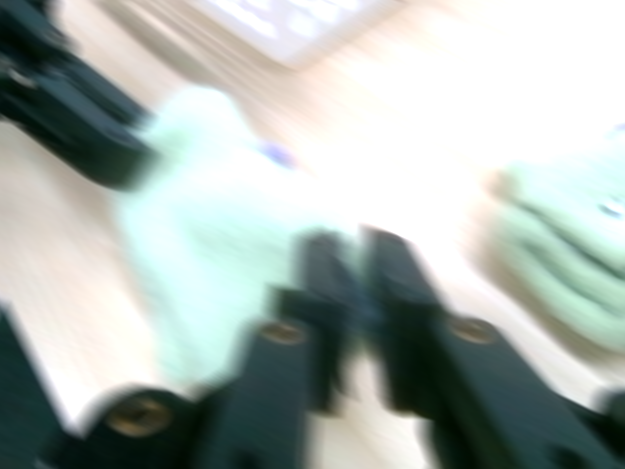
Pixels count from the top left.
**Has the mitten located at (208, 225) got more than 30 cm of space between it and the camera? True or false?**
false

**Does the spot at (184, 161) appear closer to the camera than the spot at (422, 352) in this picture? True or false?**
false

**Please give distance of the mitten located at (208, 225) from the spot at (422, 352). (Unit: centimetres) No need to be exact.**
8 cm

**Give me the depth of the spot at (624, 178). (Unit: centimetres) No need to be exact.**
15 cm

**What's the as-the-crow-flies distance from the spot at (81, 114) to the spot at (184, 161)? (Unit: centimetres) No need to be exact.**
4 cm

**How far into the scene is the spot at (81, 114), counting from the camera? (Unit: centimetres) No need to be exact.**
14 cm

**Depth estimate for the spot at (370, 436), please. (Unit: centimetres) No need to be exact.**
13 cm

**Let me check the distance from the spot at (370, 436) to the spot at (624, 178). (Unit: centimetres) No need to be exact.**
12 cm

